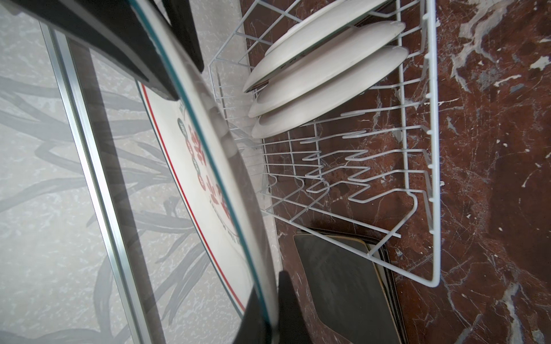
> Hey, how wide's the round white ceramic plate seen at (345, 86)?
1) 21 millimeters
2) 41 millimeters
1
